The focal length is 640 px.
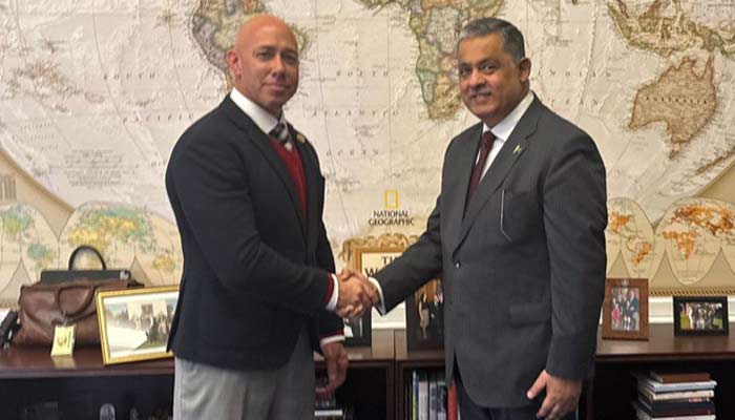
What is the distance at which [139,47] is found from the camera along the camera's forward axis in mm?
2420

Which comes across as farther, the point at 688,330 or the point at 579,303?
the point at 688,330

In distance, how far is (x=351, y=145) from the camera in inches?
97.9

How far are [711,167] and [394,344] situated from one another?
4.82 feet

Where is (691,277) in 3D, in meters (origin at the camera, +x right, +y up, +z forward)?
(1.30, -0.27, 2.58)

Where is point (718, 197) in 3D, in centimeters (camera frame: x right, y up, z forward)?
(142, 5, 259)

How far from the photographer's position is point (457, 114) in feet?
8.17

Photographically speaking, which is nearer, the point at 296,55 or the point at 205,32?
the point at 296,55

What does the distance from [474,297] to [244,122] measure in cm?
73

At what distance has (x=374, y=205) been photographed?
251cm

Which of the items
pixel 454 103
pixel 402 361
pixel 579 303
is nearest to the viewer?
pixel 579 303

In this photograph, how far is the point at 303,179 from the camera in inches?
67.3

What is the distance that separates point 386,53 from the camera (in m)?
2.46

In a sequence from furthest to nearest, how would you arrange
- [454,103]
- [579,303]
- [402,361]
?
[454,103]
[402,361]
[579,303]

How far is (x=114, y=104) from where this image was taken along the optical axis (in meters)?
2.44

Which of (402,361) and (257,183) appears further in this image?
(402,361)

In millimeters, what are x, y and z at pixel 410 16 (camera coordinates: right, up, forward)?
(162, 737, 2445)

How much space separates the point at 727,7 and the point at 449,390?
1.84 metres

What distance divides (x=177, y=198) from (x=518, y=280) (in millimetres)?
863

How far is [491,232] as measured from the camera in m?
1.63

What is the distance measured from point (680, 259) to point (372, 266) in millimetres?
1244

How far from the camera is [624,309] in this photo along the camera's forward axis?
2301 mm

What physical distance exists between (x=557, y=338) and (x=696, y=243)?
1377 millimetres
